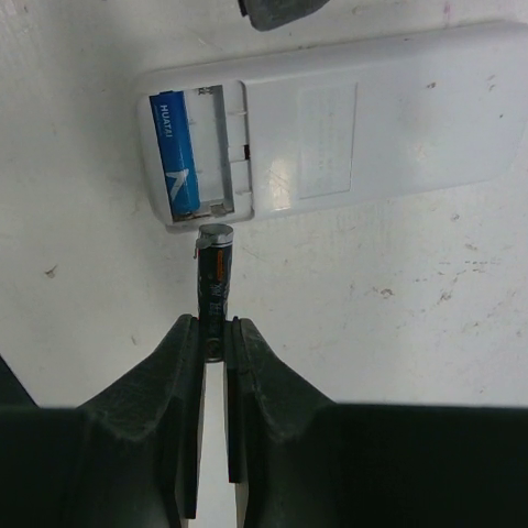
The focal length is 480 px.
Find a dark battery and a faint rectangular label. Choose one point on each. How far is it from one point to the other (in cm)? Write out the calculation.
Dark battery: pixel (215, 235), depth ~ 13.0 cm
Faint rectangular label: pixel (325, 103), depth ~ 14.6 cm
Difference across the image ~ 5.3 cm
Depth difference = 14.6 - 13.0 = 1.6 cm
Distance = sqrt(difference across the image**2 + depth difference**2) = sqrt(5.3**2 + 1.6**2) = 5.5 cm
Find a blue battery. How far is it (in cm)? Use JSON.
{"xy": [169, 112], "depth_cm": 14.3}
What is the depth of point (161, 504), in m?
0.062
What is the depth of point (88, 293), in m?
0.196
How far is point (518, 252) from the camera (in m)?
0.227
